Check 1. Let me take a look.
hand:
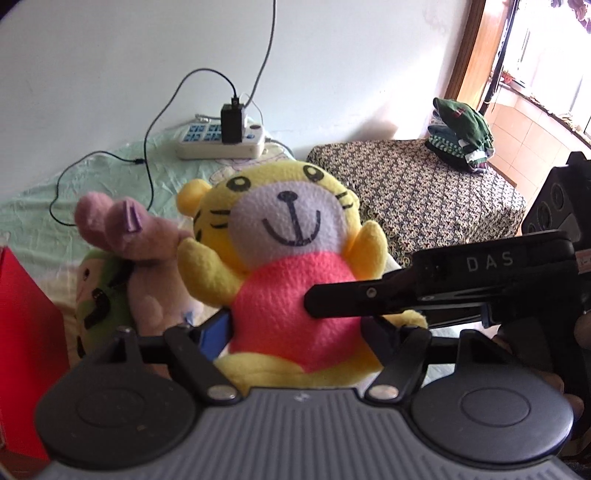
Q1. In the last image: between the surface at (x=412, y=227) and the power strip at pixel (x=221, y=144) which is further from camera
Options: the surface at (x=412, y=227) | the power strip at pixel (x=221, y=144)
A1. the surface at (x=412, y=227)

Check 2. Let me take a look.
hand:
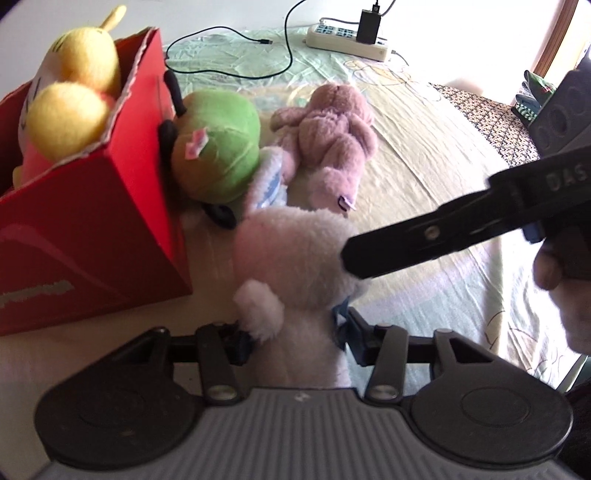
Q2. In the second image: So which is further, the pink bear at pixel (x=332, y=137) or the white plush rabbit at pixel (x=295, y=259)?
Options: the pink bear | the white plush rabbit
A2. the pink bear

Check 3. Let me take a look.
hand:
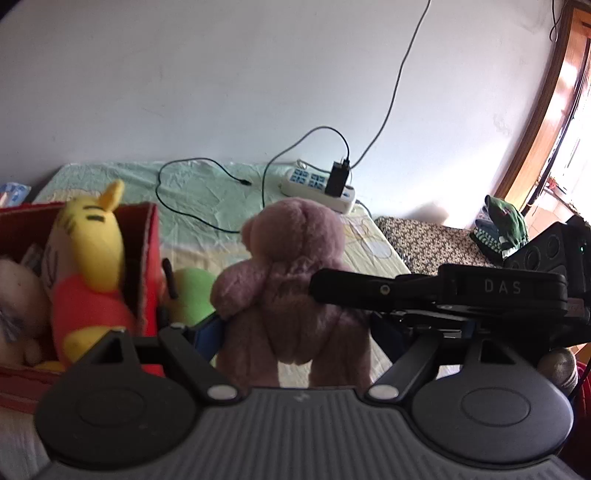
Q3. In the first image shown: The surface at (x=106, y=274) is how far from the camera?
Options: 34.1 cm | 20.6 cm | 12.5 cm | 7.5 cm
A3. 20.6 cm

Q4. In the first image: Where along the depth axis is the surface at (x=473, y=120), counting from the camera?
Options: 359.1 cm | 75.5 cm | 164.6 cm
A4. 75.5 cm

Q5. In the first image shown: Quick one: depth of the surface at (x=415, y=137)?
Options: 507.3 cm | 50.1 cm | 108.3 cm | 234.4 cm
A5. 108.3 cm

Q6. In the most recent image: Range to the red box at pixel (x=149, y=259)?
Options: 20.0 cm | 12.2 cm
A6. 20.0 cm

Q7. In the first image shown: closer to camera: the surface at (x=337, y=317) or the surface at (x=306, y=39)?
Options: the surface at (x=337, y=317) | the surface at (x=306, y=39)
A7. the surface at (x=337, y=317)

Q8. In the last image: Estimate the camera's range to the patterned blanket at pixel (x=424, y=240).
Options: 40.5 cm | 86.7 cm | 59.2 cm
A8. 86.7 cm

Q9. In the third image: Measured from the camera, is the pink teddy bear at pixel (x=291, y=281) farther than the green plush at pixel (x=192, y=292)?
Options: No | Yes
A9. No

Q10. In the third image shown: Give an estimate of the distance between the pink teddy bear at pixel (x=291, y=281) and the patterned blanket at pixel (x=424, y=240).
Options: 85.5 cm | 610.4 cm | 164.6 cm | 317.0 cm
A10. 85.5 cm

